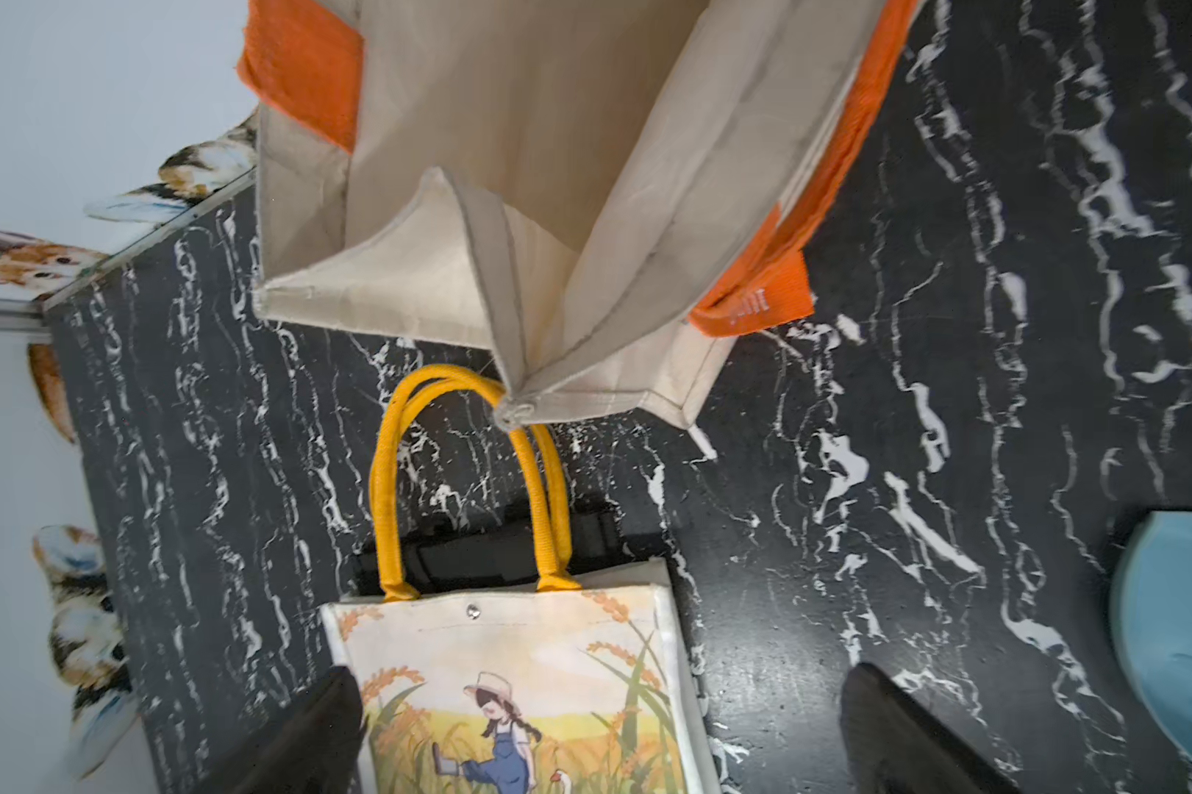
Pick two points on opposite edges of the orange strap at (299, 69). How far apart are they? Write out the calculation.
Physical size ≈ 3.9 cm
Edges: (276, 108), (333, 14)
Apparent size = sqrt((333 - 276)^2 + (108 - 14)^2) = 110 px
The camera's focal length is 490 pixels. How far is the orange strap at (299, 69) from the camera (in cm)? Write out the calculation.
Depth = focal length * physical size / apparent size = 490 * 3.9 / 110 = 17.4 cm
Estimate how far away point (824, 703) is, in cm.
33.9
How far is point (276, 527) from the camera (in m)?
0.505
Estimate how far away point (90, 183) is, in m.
0.462
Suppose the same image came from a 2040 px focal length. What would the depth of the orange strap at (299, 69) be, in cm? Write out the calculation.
Depth = focal length * physical size / apparent size = 2040 * 3.9 / 110 = 72.3 cm
